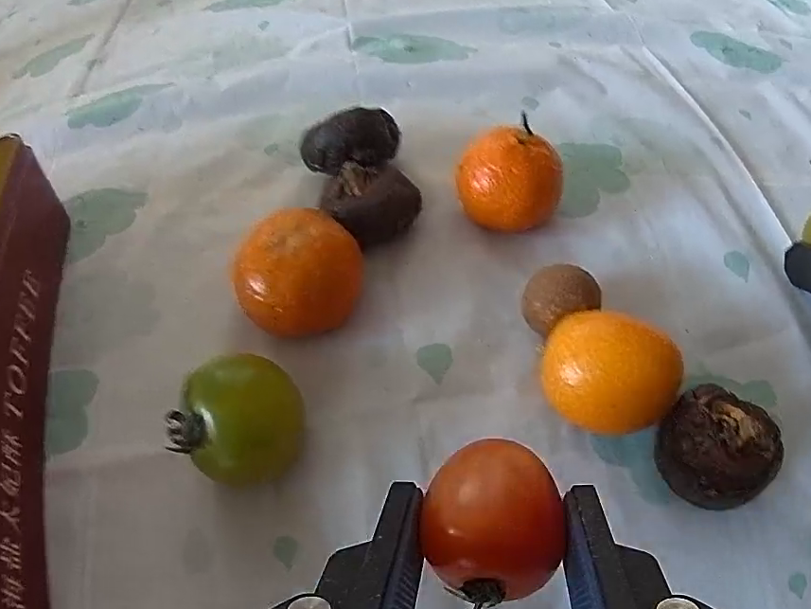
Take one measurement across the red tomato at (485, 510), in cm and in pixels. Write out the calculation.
Real span ≈ 3.2 cm
Edges: (456, 452), (528, 596)
Apparent span = sqrt((528 - 456)^2 + (596 - 452)^2) = 161 px
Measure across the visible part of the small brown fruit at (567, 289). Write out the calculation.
Real span ≈ 2.5 cm
Edges: (522, 315), (592, 275)
Apparent span = sqrt((592 - 522)^2 + (315 - 275)^2) = 81 px
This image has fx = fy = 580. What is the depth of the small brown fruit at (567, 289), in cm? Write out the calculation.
Distance = focal length * real span / apparent span = 580 * 2.5 / 81 = 17.9 cm
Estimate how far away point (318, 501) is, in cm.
15.7
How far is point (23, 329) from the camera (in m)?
0.153
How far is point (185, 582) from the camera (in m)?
0.140
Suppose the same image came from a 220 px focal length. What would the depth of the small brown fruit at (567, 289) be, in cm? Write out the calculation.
Distance = focal length * real span / apparent span = 220 * 2.5 / 81 = 6.8 cm
